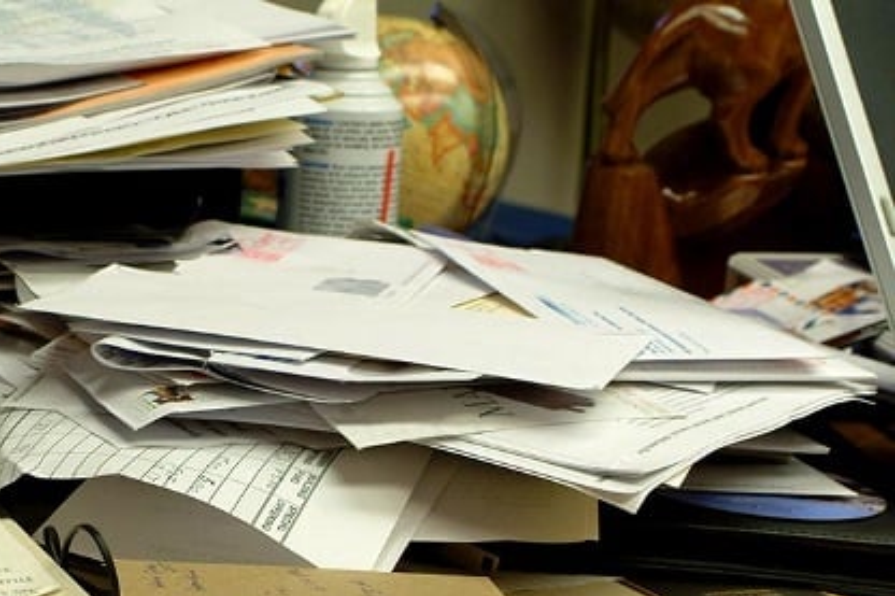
line length the world globe at pixel 446,121 to the stack of papers at pixel 392,373: 0.62 m
line length point 377,145 to point 358,119: 0.02 m
line length point 216,392 to point 414,358: 0.11 m
the world globe camera range: 2.16 m
the stack of papers at pixel 392,373 distance from viewpoint: 1.59 m
